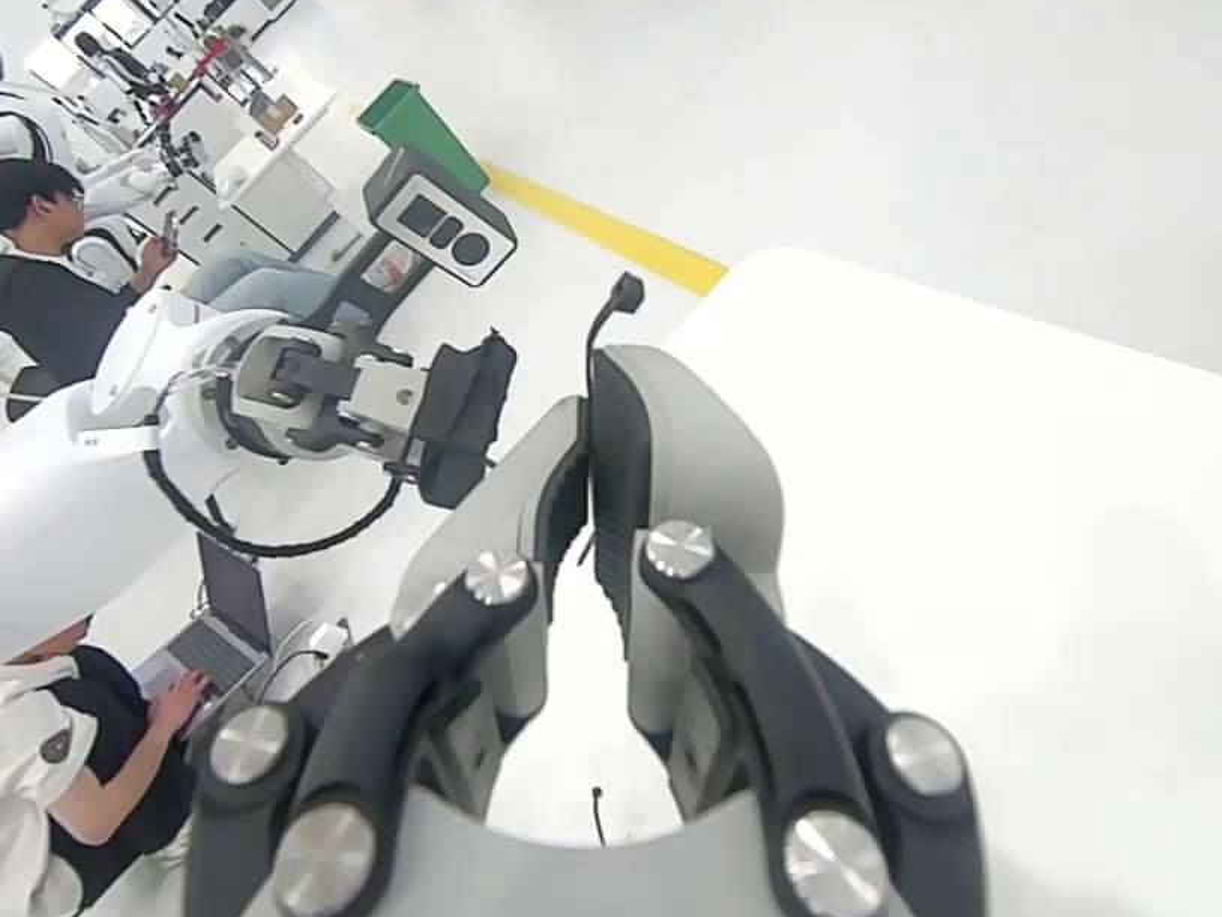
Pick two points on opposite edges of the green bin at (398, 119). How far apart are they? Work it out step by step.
Physical size ≈ 49.3 cm
Edge pixels: (377, 97), (487, 180)
Size in the image = sqrt((487 - 377)^2 + (180 - 97)^2) = 138 px
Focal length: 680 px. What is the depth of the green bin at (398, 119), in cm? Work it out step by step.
Depth = focal length * physical size / size in the image = 680 * 49.3 / 138 = 242.9 cm
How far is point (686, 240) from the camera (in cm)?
180.5
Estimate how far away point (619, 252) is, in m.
1.934
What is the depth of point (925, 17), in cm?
176.7
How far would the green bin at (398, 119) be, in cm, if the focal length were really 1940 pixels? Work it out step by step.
Depth = focal length * physical size / size in the image = 1940 * 49.3 / 138 = 693.1 cm
